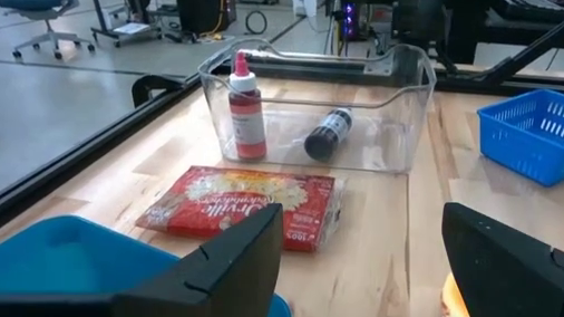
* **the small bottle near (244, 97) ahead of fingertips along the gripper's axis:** 27.4 cm
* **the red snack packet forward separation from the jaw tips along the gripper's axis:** 20.0 cm
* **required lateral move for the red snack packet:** Left
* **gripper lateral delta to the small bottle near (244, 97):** Left 10.3 cm
